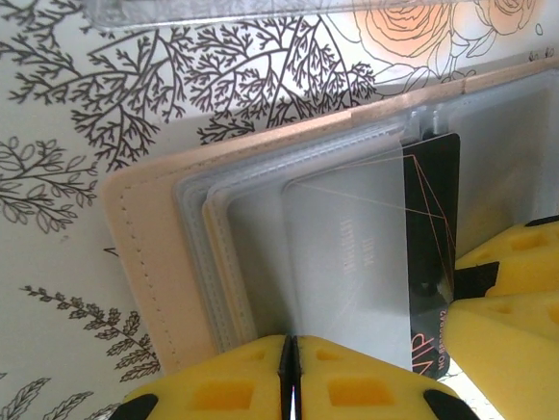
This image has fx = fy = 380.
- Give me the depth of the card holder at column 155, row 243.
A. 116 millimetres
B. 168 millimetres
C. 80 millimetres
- C. 80 millimetres
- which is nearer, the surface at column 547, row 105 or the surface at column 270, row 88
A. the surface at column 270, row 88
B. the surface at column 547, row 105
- A. the surface at column 270, row 88
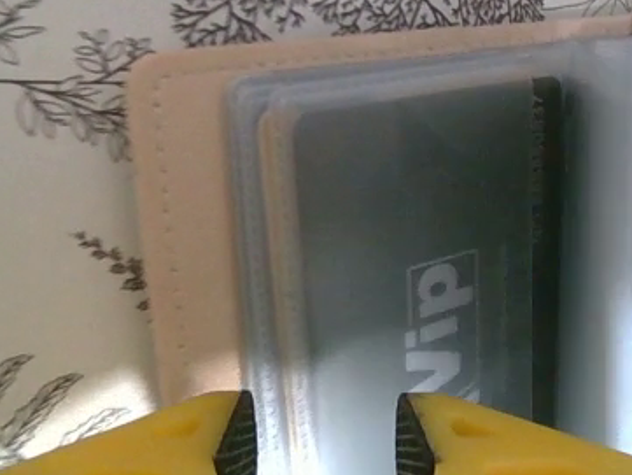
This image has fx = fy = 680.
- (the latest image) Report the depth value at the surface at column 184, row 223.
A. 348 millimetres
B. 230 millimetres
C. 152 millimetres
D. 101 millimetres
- D. 101 millimetres
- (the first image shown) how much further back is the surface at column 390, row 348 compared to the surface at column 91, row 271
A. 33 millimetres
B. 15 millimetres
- A. 33 millimetres
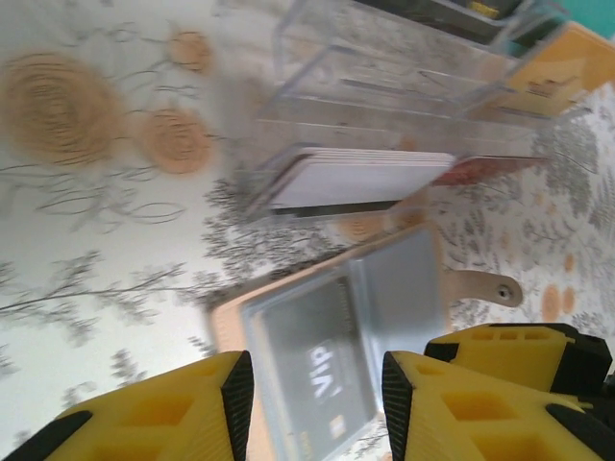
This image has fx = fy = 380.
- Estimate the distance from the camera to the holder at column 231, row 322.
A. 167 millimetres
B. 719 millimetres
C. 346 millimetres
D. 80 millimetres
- A. 167 millimetres
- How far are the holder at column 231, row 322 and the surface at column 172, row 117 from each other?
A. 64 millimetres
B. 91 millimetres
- B. 91 millimetres
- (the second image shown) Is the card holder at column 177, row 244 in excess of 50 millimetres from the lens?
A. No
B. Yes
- B. Yes
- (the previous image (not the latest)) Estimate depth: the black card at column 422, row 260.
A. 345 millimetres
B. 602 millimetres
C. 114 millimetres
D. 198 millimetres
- C. 114 millimetres
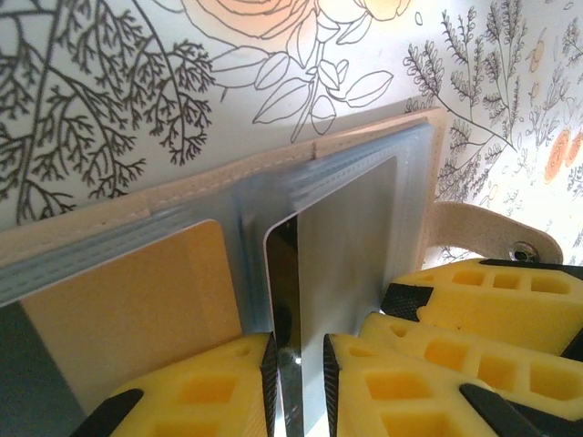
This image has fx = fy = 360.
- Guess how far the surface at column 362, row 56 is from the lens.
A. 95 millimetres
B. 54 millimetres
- A. 95 millimetres
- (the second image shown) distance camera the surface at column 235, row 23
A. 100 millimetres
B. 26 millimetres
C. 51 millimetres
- A. 100 millimetres
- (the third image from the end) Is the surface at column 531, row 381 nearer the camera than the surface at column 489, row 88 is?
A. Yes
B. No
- B. No
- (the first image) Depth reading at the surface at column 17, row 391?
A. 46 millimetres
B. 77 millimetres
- B. 77 millimetres
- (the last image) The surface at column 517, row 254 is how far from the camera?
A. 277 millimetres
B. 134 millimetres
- B. 134 millimetres
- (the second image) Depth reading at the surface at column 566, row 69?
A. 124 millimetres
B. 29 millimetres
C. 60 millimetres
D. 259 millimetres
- A. 124 millimetres
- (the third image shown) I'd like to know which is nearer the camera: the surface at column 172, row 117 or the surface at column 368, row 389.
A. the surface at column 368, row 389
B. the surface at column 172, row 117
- B. the surface at column 172, row 117
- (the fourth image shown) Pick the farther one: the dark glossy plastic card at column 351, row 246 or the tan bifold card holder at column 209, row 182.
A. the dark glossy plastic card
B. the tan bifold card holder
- A. the dark glossy plastic card
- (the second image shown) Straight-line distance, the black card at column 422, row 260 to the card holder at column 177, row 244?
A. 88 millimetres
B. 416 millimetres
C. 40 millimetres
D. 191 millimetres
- C. 40 millimetres
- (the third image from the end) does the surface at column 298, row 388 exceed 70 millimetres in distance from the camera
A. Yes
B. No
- A. Yes
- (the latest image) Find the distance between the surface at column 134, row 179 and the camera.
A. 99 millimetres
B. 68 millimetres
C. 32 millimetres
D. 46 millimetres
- B. 68 millimetres
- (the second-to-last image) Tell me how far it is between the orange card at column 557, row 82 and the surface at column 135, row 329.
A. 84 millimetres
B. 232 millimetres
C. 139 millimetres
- B. 232 millimetres
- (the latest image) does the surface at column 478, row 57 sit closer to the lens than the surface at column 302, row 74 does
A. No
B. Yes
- A. No
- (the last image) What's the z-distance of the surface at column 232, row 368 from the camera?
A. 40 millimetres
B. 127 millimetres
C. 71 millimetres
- C. 71 millimetres
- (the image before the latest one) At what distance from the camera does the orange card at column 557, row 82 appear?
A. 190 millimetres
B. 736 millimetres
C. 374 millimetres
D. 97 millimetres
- A. 190 millimetres
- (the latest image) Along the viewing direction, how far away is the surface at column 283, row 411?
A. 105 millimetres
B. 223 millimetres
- A. 105 millimetres
